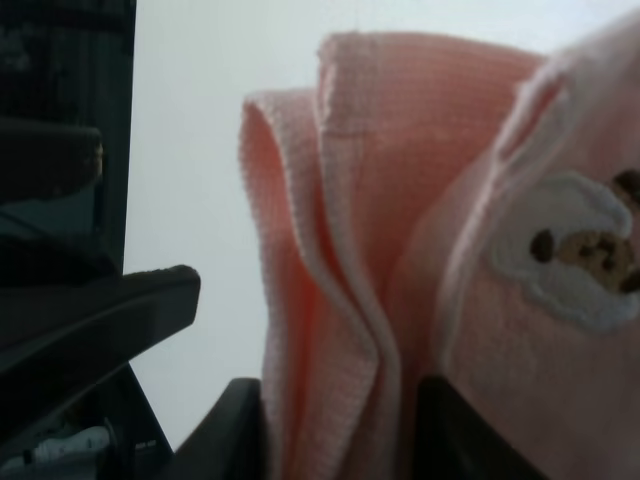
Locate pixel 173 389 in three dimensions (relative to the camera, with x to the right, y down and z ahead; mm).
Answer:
(-116, 115, 477)

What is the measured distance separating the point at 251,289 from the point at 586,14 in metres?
0.23

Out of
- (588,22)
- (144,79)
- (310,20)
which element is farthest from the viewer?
(144,79)

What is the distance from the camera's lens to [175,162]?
43.2 cm

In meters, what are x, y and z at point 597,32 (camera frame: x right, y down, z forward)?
(0.066, -0.050, 0.148)

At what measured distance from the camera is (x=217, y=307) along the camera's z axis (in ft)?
1.27

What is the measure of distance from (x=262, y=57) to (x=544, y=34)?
0.17 m

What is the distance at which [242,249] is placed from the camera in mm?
347

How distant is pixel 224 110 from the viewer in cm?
35.1

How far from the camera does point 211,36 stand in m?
0.35

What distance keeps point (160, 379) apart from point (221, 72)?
0.27m

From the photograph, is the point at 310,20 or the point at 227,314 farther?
the point at 227,314

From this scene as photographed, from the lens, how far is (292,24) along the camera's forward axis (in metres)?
0.28

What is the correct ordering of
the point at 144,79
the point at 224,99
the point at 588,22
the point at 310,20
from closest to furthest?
1. the point at 588,22
2. the point at 310,20
3. the point at 224,99
4. the point at 144,79

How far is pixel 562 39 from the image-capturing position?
6.41 inches

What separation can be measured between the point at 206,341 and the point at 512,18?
29.9 cm

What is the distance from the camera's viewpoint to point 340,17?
9.63 inches

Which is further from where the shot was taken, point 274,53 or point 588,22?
point 274,53

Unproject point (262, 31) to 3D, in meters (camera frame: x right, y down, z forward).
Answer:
(-0.030, -0.103, 0.301)

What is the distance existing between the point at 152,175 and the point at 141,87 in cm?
7.0

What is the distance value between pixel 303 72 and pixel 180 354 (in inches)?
10.36

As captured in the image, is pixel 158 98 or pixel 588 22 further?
pixel 158 98

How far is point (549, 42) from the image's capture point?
166 millimetres
